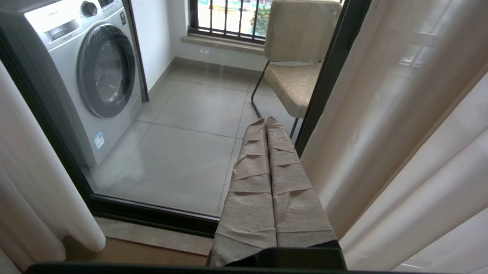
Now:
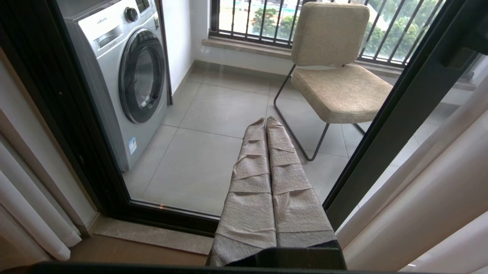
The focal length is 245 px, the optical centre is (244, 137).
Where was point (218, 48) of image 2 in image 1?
[197, 45]
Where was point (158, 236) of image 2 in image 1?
[121, 231]
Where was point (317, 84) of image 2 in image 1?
[287, 79]
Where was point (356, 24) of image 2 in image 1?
[328, 20]
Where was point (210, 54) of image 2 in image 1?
[189, 51]
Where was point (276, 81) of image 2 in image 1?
[255, 78]
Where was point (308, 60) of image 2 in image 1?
[280, 56]
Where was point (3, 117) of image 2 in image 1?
out of view
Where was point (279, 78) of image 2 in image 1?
[258, 75]
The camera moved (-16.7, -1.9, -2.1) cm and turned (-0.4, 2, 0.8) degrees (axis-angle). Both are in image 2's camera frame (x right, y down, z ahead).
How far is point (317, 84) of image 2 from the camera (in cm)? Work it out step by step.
Same point in image 1: (287, 79)
Lens distortion: small
Without the rotation = (287, 79) rotated by (0.4, -2, -0.8) degrees = (277, 77)
Disparity in x = 277 - 317 = -40 px
Pixels from centre = 277 - 244 = 33 px
Depth = (focal length * move right - pixels from centre * move ahead) / disparity = (245 * (-16.7) - 33 * (-2.1)) / (-40) = (-4091.5 - (-69.3)) / (-40) = -4022.2 / (-40) = 100.6 cm
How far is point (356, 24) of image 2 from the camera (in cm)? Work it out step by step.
Same point in image 1: (328, 20)
Lens distortion: small
Without the rotation = (328, 20) rotated by (0.4, -2, -0.8) degrees = (317, 18)
Disparity in x = 317 - 356 = -39 px
Pixels from centre = 317 - 244 = 73 px
Depth = (focal length * move right - pixels from centre * move ahead) / disparity = (245 * (-16.7) - 73 * (-2.1)) / (-39) = (-4091.5 - (-153.3)) / (-39) = -3938.2 / (-39) = 101.0 cm
